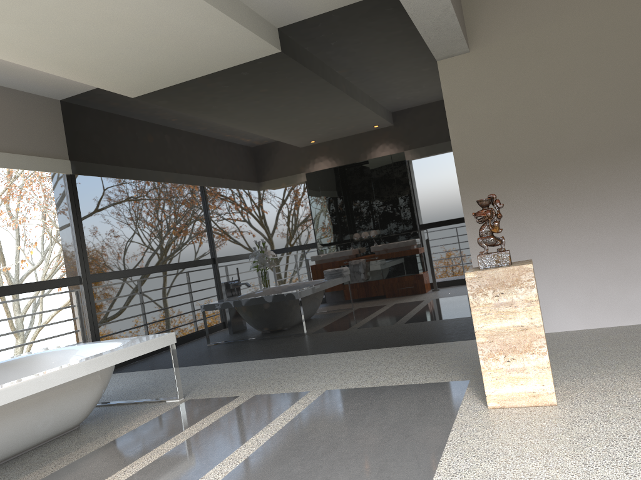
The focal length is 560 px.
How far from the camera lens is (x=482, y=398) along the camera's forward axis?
9.80 feet

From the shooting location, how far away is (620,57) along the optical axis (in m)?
4.11

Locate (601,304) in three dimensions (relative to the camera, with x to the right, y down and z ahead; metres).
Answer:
(2.13, 0.53, 4.20)

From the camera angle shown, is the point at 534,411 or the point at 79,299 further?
the point at 79,299

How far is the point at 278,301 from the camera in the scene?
5159 mm

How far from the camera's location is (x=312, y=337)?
5.05 m

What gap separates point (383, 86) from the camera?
187 inches

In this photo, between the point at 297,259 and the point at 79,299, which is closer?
the point at 297,259

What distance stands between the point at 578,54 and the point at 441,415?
2.99 meters

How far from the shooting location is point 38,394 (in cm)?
325

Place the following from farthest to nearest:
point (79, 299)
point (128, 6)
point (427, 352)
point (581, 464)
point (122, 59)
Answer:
point (79, 299) > point (122, 59) > point (427, 352) > point (128, 6) > point (581, 464)

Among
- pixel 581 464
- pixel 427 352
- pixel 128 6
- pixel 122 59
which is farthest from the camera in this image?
pixel 122 59

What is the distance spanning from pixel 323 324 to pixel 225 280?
42.2 inches

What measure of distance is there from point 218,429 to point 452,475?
61.8 inches

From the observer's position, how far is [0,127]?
5268 mm

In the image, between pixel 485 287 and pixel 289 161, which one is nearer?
pixel 485 287

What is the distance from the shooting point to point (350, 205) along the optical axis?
4.88 meters

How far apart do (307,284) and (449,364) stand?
1.63 meters

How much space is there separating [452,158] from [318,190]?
3.95ft

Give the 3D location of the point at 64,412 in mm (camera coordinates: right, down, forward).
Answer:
(-1613, 1123, 3502)

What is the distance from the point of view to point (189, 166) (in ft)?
17.9

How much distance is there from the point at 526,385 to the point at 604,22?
293 centimetres

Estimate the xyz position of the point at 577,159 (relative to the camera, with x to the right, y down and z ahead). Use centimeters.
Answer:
(196, -58, 423)
